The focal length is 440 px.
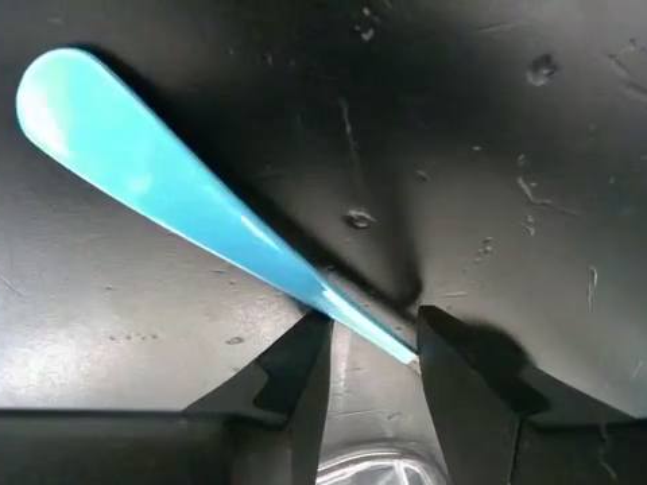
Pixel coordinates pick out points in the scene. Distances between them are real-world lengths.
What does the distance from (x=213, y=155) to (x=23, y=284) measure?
0.167ft

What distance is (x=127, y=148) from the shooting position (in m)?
0.077

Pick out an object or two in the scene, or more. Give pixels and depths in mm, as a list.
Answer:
- teal handle (360,317): 100 mm
- teal-handled utensil (166,175): 80 mm

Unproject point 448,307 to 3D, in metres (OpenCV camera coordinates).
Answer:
(0.030, 0.016, 0.104)

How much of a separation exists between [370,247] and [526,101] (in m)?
0.040

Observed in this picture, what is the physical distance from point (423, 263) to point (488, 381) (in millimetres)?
34

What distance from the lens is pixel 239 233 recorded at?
0.088 metres

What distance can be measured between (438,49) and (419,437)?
111 millimetres

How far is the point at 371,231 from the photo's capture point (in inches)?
3.56

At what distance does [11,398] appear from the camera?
109mm

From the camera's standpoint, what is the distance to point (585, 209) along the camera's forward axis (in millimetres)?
91

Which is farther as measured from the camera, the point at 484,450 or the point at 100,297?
the point at 100,297

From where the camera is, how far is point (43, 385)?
0.108 meters

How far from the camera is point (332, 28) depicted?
70 mm

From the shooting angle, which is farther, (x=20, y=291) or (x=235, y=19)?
(x=20, y=291)

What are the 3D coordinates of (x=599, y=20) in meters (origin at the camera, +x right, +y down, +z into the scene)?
(0.045, -0.036, 0.069)

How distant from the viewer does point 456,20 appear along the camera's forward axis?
0.227ft
